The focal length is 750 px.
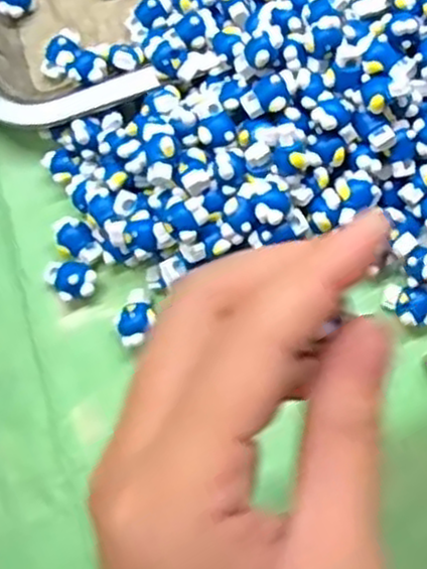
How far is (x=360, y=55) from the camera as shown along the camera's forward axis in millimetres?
270

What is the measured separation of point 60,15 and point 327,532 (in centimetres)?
26.1

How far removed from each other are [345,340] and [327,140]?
11.4cm

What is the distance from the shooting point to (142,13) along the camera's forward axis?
1.056ft

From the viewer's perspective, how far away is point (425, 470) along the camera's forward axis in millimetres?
281

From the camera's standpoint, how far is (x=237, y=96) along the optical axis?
11.10 inches

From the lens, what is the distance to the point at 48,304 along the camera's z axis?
12.47 inches

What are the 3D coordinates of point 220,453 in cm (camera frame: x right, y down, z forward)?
(0.2, 3.3, 15.9)

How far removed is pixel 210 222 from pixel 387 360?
111 mm

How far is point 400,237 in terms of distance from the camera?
27.8 centimetres

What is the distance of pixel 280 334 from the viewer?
164 mm

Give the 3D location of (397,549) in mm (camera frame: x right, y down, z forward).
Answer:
(66, 92, 277)

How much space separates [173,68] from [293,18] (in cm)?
5.2

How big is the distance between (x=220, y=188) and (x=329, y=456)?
12.9 centimetres

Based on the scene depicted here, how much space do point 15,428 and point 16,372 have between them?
2.1 cm

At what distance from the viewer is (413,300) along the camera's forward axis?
28.3cm

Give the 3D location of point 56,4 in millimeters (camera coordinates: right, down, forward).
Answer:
(-72, -129, 339)

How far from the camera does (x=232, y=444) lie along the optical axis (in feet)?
0.526
